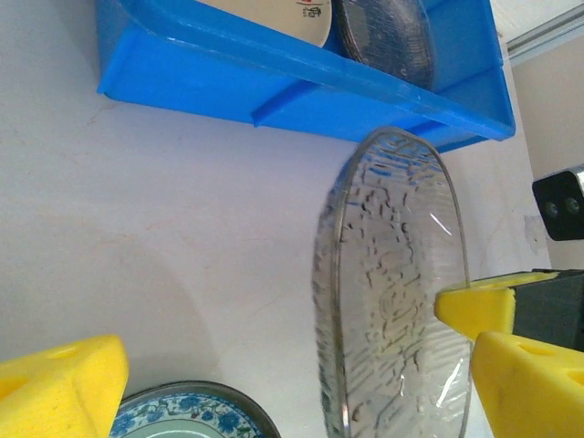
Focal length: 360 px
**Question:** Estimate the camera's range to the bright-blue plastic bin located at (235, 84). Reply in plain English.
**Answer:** The bright-blue plastic bin has a depth from the camera of 0.192 m.

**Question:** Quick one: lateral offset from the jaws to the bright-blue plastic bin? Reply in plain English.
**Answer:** To line the gripper up with the bright-blue plastic bin, it needs to move 0.033 m to the left.

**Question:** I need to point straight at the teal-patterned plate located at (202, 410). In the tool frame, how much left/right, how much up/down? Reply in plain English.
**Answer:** The alignment correction needed for the teal-patterned plate located at (202, 410) in the end effector's frame is 0.050 m to the left and 0.103 m down.

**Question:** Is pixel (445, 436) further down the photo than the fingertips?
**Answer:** Yes.

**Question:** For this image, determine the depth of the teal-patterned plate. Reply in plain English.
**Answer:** Judging by eye, the teal-patterned plate is 0.191 m from the camera.

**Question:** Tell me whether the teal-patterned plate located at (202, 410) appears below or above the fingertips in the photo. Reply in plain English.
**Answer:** The teal-patterned plate located at (202, 410) appears below the fingertips in the photo.

